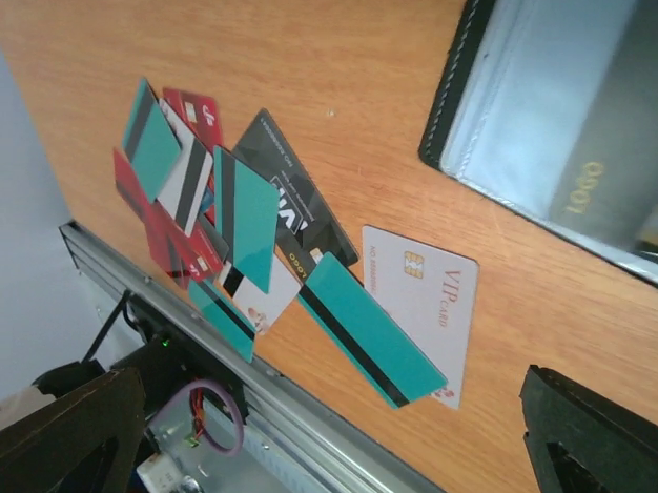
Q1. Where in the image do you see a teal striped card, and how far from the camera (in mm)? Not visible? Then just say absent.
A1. [364, 331], 217 millimeters

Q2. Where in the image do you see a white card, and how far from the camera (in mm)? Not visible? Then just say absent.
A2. [427, 284], 173 millimeters

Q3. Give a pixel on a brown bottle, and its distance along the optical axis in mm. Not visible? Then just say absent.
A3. absent

